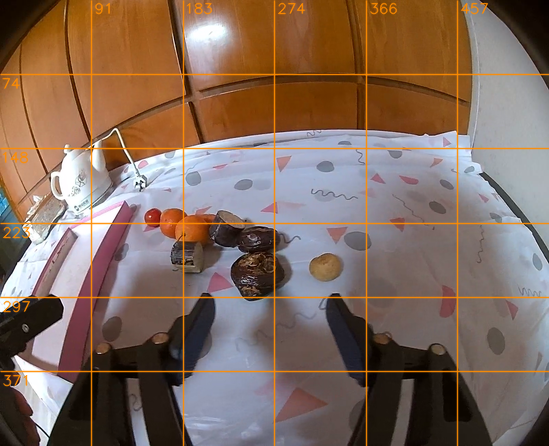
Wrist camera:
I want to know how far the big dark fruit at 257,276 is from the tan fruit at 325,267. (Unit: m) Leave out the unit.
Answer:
0.058
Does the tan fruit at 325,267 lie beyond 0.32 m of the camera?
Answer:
No.
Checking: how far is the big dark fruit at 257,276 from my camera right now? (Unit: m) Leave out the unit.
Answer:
0.175
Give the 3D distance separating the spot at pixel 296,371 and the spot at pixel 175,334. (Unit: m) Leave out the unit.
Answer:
0.096
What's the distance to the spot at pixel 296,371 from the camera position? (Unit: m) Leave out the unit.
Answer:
0.129
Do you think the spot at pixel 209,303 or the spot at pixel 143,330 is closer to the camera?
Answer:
spot at pixel 209,303
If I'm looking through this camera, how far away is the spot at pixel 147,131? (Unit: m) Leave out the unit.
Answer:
0.437
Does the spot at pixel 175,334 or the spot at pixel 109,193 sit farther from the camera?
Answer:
spot at pixel 109,193
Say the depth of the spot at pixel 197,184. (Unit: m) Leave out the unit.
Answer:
0.356
